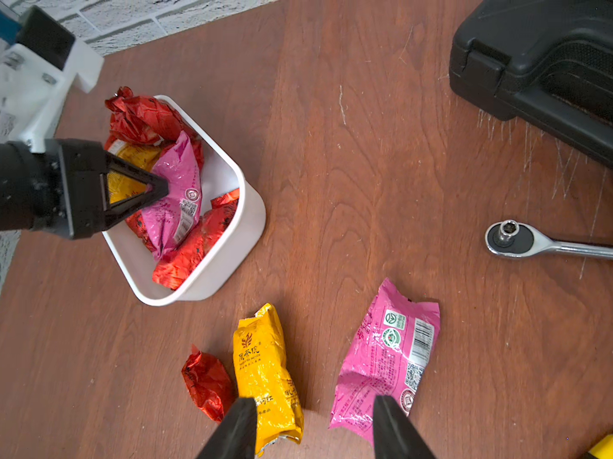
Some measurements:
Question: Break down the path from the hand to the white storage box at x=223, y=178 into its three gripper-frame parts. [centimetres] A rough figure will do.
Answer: left 12 centimeters, up 0 centimeters, forward 30 centimeters

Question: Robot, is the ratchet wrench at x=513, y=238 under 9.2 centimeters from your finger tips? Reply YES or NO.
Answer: NO

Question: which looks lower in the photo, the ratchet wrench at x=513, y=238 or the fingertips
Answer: the fingertips

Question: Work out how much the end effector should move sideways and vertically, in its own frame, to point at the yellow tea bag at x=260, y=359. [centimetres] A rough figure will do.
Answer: left 5 centimeters, down 11 centimeters

